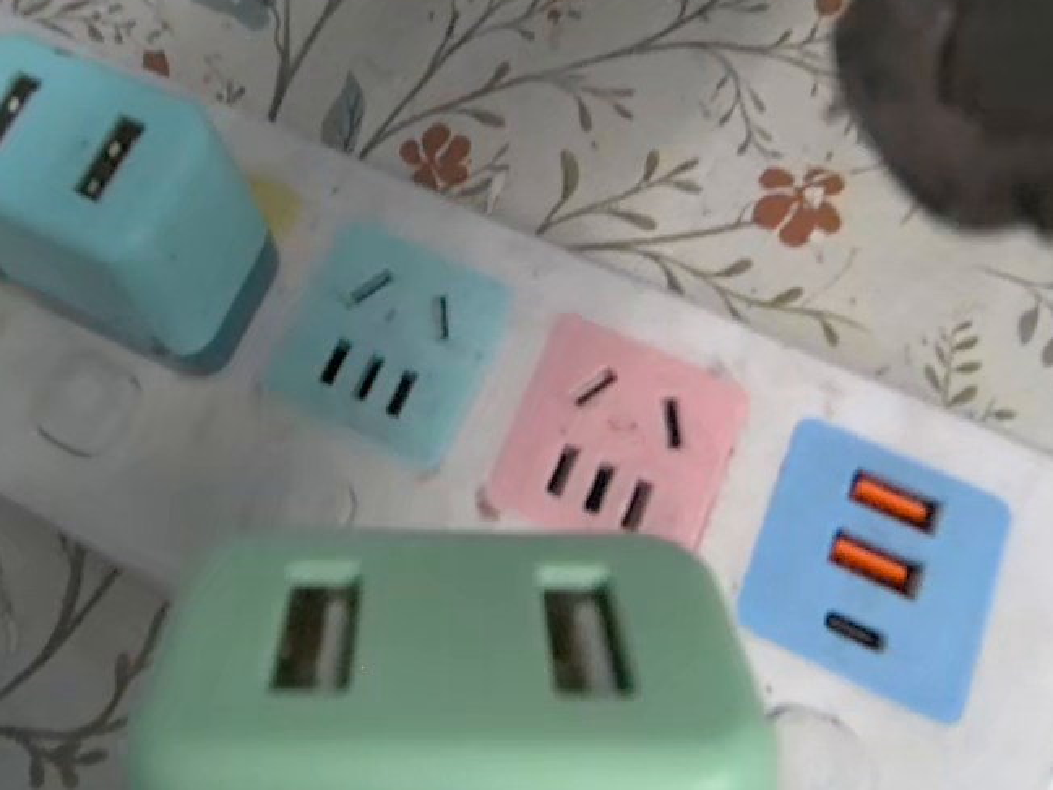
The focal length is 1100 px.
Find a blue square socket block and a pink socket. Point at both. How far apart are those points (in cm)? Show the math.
Blue square socket block: at (878, 547), depth ~ 16.9 cm
Pink socket: at (628, 425), depth ~ 17.8 cm
Offset across the image ~ 4.0 cm
Depth offset = 17.8 - 16.9 = 0.9 cm
Straight-line distance = sqrt(offset across the image**2 + depth offset**2) = sqrt(4.0**2 + 0.9**2) = 4.1 cm
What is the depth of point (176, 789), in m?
0.063
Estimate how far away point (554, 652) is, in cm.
7.4
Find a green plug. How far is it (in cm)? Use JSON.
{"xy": [456, 743], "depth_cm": 6.4}
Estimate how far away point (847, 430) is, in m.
0.176
